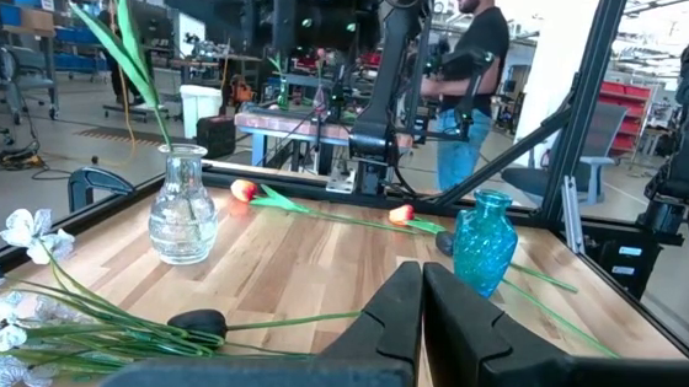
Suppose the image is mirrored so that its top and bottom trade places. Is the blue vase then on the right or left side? right
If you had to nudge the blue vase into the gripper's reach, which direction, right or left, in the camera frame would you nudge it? left
